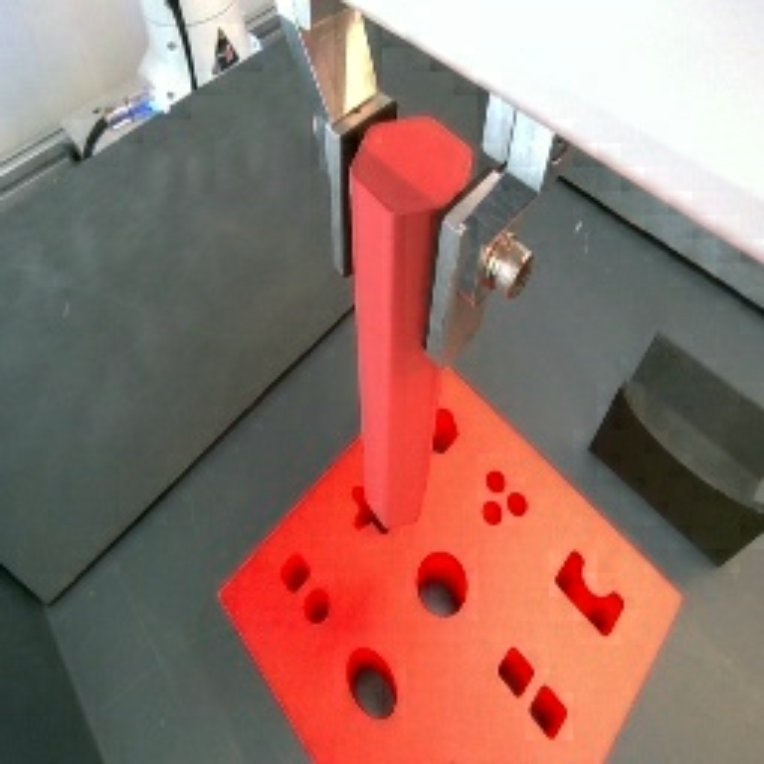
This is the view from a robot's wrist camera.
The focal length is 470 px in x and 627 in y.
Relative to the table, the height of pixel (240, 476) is 0.0 centimetres.
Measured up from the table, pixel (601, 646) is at 5.0 centimetres.
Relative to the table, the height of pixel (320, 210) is 6.7 centimetres.
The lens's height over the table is 37.9 centimetres.
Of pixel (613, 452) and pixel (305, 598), pixel (613, 452) is lower.
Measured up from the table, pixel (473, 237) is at 30.2 centimetres.
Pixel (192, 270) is 8.8 centimetres above the table.
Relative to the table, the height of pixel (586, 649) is 5.0 centimetres.
